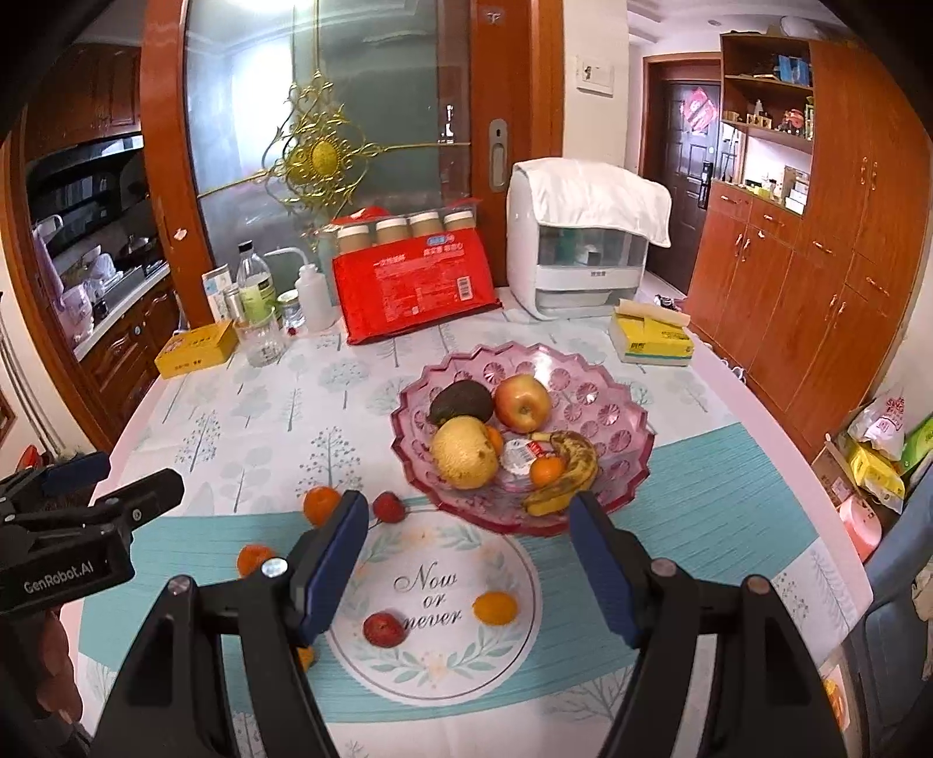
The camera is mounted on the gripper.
- From this view, does the red-yellow apple at pixel (523, 401) appear narrower than 3.1 cm?
(A) Yes (B) No
- B
- From the red-yellow apple at pixel (523, 401), in which camera directions and by how much does the pink fruit plate at pixel (594, 406) lie? Left/right, up/down, forward/back please.
(A) 9.3 cm to the left, 0.6 cm down, 2.4 cm forward (B) 9.3 cm to the right, 0.6 cm down, 2.4 cm forward
- B
- What should the robot do to move the red-yellow apple at pixel (523, 401) to where the dark avocado at pixel (465, 398) is? Give the distances along the camera's left/right, up/down and forward/back.
(A) 6.5 cm to the left, 0.3 cm up, 1.3 cm back (B) 6.5 cm to the right, 0.3 cm up, 1.3 cm back
- A
